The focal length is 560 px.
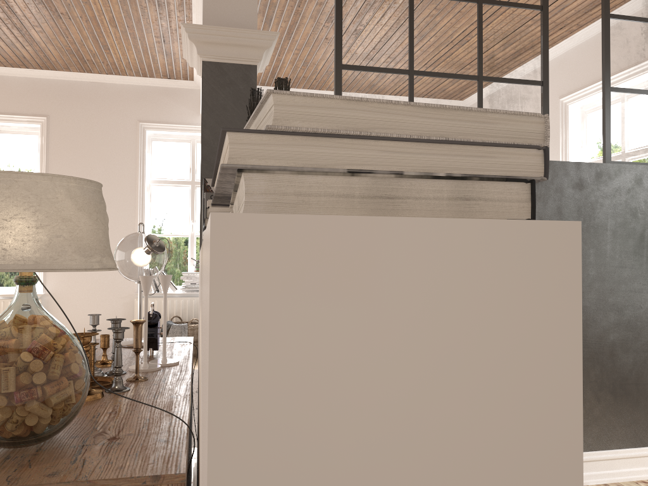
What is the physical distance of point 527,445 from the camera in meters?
0.34

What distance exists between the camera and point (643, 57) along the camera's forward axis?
2.93 metres

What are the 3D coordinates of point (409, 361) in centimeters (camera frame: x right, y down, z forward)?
(5, 7, 32)

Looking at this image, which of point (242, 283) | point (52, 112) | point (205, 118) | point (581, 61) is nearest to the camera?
point (242, 283)

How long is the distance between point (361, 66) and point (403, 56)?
22cm

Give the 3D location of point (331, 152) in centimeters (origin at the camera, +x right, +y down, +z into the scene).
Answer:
(0, -5, 34)

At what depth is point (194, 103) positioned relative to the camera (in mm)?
6499

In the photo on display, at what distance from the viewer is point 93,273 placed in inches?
244

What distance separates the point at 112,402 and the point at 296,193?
3.34ft

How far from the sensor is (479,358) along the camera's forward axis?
0.33 meters

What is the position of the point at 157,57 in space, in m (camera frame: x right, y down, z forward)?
(-1.69, -1.88, 5.70)

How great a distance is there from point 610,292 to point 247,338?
9.25 ft

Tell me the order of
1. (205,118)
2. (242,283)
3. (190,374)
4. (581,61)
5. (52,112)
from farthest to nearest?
(52,112) → (581,61) → (205,118) → (190,374) → (242,283)

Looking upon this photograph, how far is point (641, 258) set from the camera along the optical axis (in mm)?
2767

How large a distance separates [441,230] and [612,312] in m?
2.76

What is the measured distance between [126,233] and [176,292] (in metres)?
0.87

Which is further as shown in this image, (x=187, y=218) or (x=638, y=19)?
(x=187, y=218)

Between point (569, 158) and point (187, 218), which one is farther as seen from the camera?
point (187, 218)

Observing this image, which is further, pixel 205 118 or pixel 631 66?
pixel 631 66

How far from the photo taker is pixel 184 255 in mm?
6628

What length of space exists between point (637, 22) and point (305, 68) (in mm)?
3645

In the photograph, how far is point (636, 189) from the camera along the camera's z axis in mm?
2771

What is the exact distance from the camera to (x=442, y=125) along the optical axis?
0.36 m
